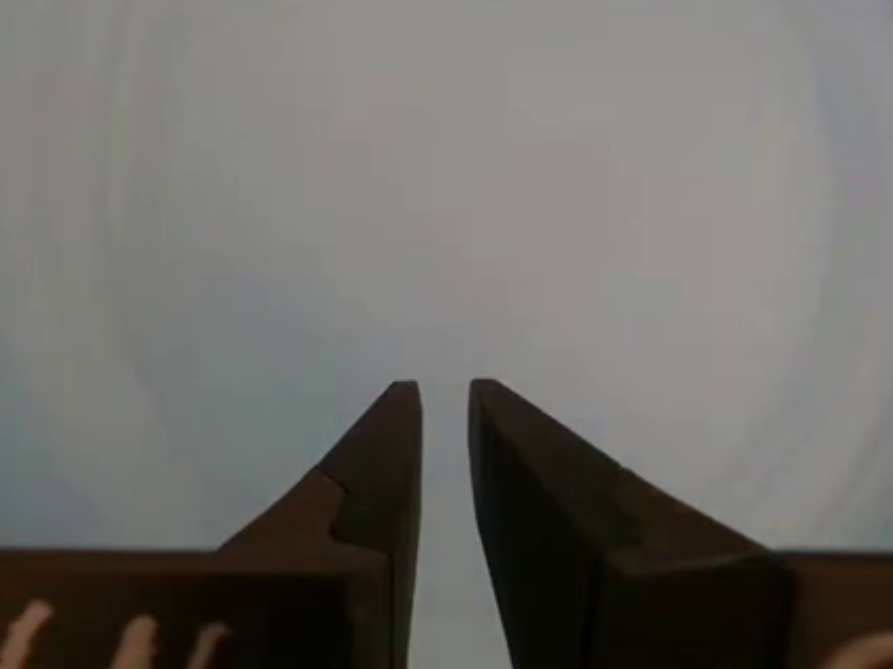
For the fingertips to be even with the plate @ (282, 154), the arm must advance 48 millimeters.
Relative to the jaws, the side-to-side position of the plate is 30 millimeters left.
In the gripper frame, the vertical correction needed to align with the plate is 32 millimeters up.
